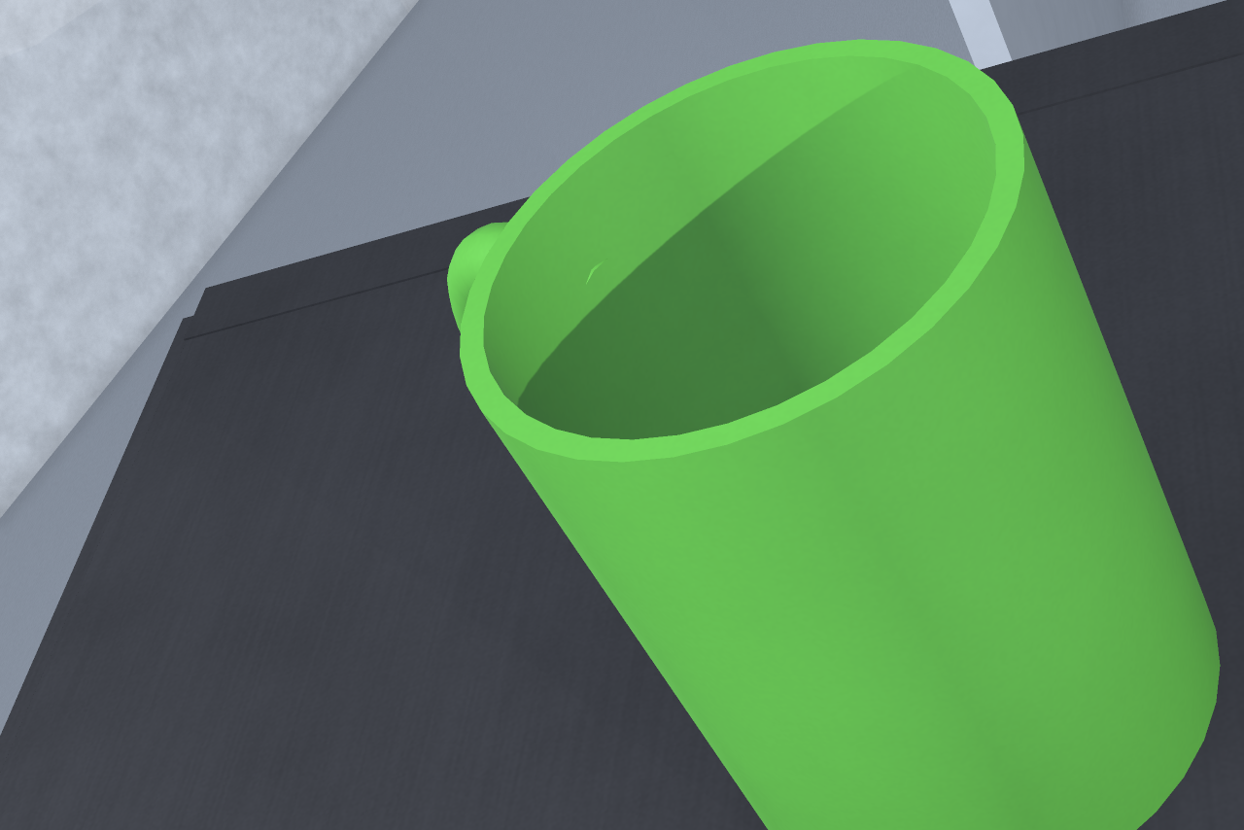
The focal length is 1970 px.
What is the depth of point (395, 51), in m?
3.883
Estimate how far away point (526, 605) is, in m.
0.318
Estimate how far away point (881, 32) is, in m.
3.173
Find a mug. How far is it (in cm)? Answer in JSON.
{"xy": [879, 511], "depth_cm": 19.9}
